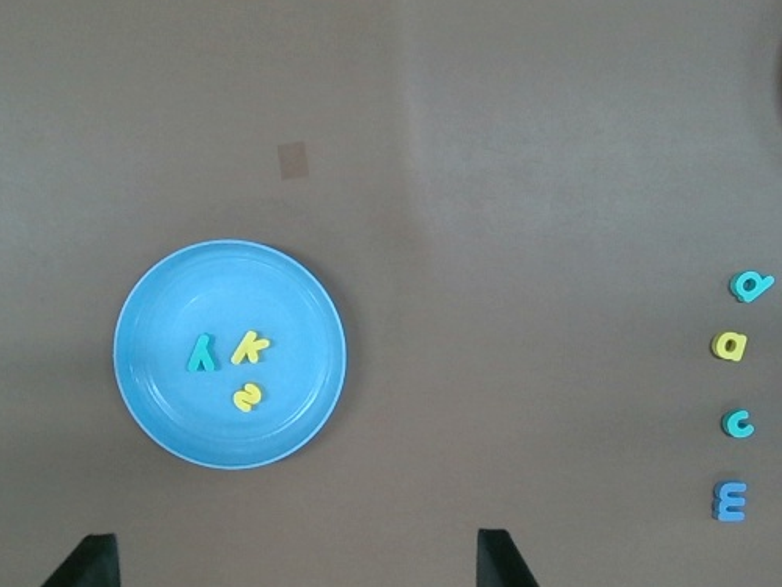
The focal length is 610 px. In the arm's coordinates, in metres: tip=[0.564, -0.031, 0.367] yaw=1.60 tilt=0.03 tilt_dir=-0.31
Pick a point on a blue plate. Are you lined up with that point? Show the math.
Blue plate: pixel (220, 291)
Where the gripper would land: (331, 338)
Gap right in the picture ≈ -0.096 m
Gap up in the picture ≈ 0.043 m
Picture right, in the arm's axes = (cos(yaw), sin(yaw)) = (cos(1.60), sin(1.60)) = (-0.029, 1.000)
Picture up, in the arm's axes = (-sin(yaw), cos(yaw)) = (-1.000, -0.029)
Move = gap right · picture right + gap up · picture up = -0.096 · (-0.029, 1.000) + 0.043 · (-1.000, -0.029) = (-0.040, -0.097) m
New position = tip + move = (0.564, -0.031) + (-0.040, -0.097) = (0.524, -0.128) m
Length of the move = √((-0.040)² + (-0.097)²) = 0.105 m
Lined up (within 0.02 m)? 0.105 ≥ 0.02, so no
